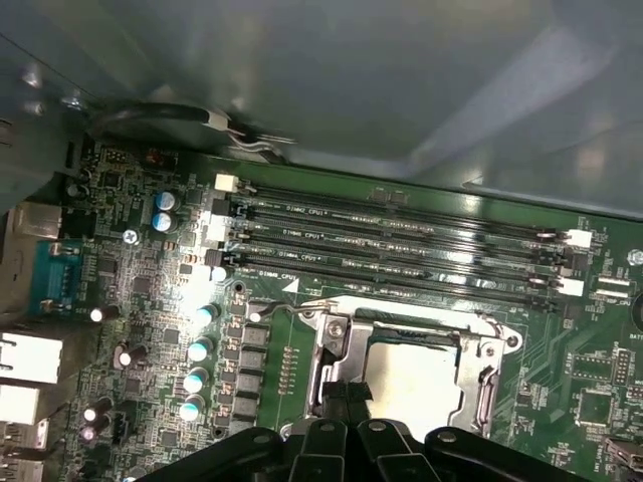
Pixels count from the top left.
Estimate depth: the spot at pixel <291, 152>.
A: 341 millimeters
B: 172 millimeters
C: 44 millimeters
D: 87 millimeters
B
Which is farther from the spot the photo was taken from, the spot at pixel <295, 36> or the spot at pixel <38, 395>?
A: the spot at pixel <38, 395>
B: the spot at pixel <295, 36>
A
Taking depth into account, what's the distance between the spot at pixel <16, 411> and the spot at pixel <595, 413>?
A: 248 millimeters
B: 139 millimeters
A
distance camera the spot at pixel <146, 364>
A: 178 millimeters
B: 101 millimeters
A
